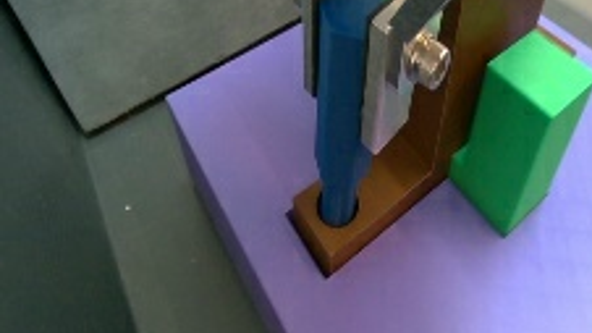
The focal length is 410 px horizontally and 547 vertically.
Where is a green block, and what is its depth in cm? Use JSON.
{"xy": [535, 95], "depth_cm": 15.3}
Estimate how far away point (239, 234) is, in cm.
19.1
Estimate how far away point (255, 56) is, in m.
0.259
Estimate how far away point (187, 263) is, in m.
0.246
